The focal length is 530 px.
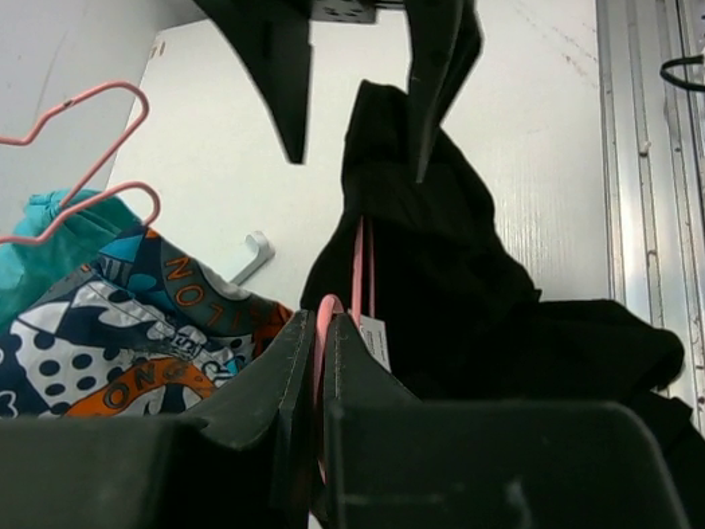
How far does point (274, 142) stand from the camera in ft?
2.341

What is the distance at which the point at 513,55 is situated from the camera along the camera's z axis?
0.626 m

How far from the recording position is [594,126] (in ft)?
1.827

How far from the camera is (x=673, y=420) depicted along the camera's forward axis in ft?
1.390

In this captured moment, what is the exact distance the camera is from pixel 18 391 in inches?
12.80

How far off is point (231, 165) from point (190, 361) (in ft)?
1.307

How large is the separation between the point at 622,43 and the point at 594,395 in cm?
40.0

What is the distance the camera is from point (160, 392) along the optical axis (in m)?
0.398

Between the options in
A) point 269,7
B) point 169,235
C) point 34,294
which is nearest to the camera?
point 269,7

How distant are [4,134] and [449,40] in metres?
0.702

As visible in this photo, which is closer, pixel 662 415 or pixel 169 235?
pixel 662 415

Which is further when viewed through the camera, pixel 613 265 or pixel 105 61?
pixel 105 61

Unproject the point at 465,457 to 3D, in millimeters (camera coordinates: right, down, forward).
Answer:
(7, 12, 32)

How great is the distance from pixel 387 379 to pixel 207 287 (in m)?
0.307

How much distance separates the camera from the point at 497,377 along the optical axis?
0.446m

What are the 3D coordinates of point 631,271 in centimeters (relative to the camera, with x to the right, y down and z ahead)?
(26.3, 0.7, 49.7)

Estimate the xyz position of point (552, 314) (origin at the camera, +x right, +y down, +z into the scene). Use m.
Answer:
(0.183, 0.046, 0.483)

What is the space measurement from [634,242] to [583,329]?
0.125 meters

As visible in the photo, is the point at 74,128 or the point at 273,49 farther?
the point at 74,128

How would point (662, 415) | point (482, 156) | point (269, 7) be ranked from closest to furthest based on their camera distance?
1. point (269, 7)
2. point (662, 415)
3. point (482, 156)

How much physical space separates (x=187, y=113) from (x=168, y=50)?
17.2 centimetres

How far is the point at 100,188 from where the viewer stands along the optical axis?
0.812 m

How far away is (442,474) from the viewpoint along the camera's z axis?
32mm
